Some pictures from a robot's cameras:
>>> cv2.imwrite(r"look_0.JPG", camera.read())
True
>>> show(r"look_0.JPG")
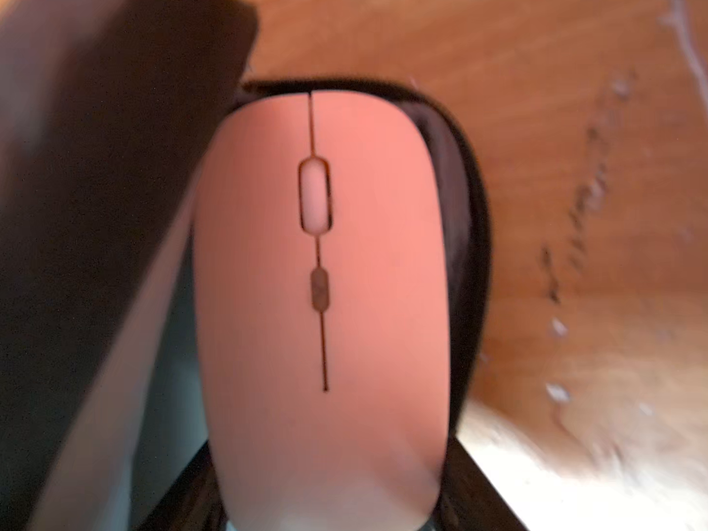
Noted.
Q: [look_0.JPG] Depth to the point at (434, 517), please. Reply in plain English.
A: The point at (434, 517) sits 3.4 inches from the camera.
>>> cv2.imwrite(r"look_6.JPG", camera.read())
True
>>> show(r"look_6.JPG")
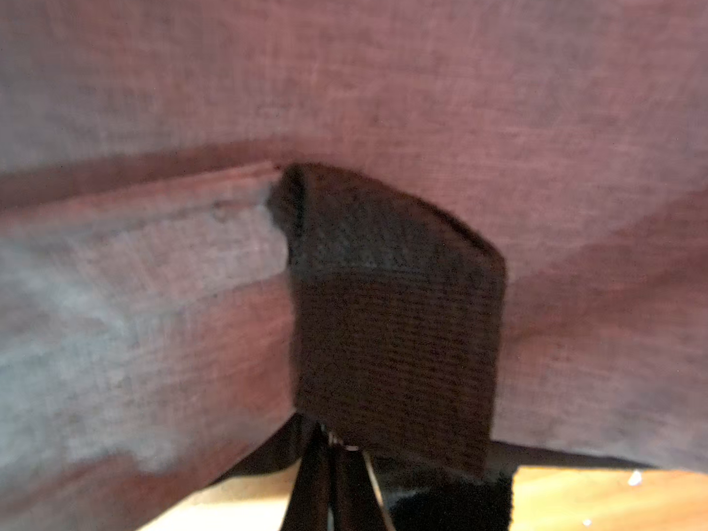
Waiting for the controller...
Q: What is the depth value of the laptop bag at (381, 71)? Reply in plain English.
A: The range from the camera to the laptop bag at (381, 71) is 2.4 inches.
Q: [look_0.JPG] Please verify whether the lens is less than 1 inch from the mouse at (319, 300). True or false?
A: False
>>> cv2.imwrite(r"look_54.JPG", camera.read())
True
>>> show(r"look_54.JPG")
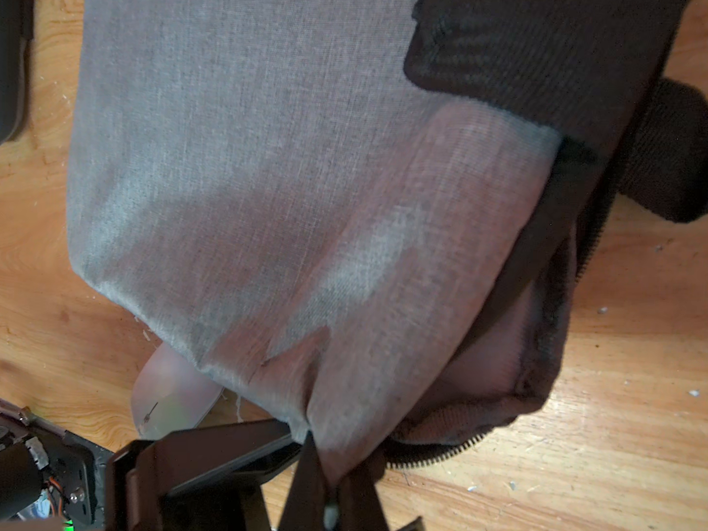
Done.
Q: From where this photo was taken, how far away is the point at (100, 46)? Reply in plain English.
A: Seen from the camera, the point at (100, 46) lies at a depth of 7.7 inches.
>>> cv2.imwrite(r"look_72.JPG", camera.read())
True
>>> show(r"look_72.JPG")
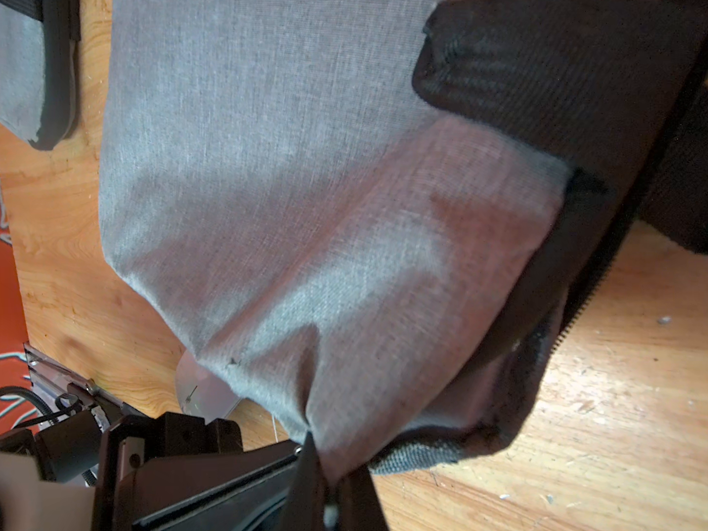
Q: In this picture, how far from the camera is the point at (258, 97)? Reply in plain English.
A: The image puts the point at (258, 97) at a depth of 5.5 inches.
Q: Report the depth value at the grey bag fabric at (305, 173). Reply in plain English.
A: From the viewpoint of this photo, the grey bag fabric at (305, 173) is 5.1 inches away.
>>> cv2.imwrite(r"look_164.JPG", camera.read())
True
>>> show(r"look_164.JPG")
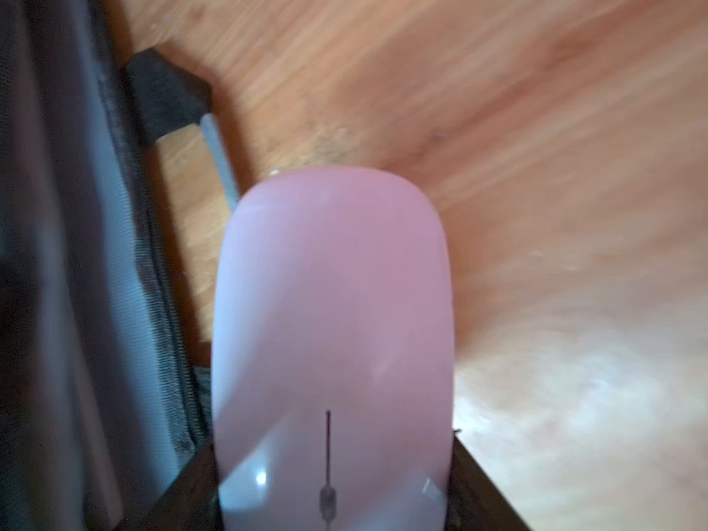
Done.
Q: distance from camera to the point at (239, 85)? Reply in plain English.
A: Judging by eye, the point at (239, 85) is 5.9 inches from the camera.
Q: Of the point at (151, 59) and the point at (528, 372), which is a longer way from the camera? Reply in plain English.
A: Comparing the point at (528, 372) and the point at (151, 59), the more distant object is the point at (151, 59).
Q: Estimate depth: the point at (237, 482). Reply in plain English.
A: The point at (237, 482) sits 2.7 inches from the camera.
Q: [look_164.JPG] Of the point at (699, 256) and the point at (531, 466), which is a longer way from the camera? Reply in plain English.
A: Comparing the point at (531, 466) and the point at (699, 256), the more distant object is the point at (531, 466).
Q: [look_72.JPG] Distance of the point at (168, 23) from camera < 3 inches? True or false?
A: False
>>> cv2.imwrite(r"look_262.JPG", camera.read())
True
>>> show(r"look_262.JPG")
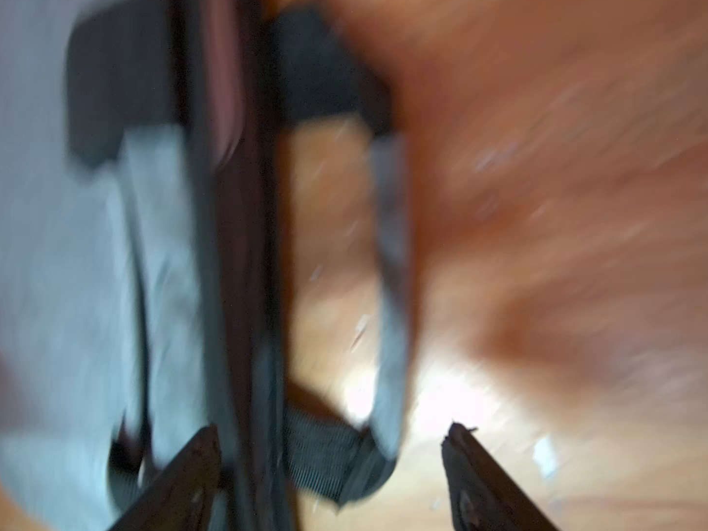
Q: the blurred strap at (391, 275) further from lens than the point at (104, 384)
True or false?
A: False
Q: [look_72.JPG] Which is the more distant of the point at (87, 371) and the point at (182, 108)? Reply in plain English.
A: From the camera's viewpoint, the farther of the point at (87, 371) and the point at (182, 108) is the point at (87, 371).
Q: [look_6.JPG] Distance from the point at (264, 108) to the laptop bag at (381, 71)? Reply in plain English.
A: Taking depth into account, the laptop bag at (381, 71) and the point at (264, 108) are 0.9 inches apart.
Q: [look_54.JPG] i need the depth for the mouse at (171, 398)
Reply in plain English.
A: The depth at the mouse at (171, 398) is 8.2 inches.
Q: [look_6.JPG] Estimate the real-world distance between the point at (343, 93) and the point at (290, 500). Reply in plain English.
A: Measured point to point, the point at (343, 93) and the point at (290, 500) are 3.0 inches apart.
